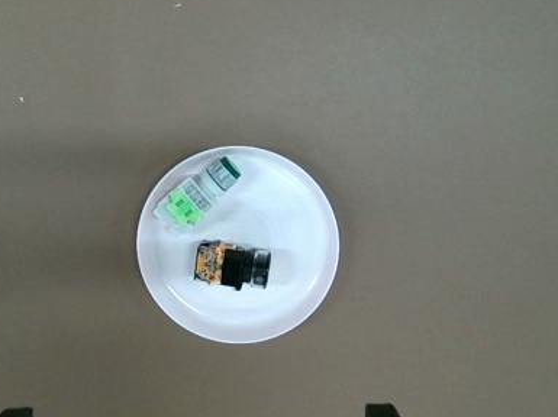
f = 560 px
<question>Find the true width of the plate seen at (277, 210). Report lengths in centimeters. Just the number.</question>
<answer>18.4</answer>
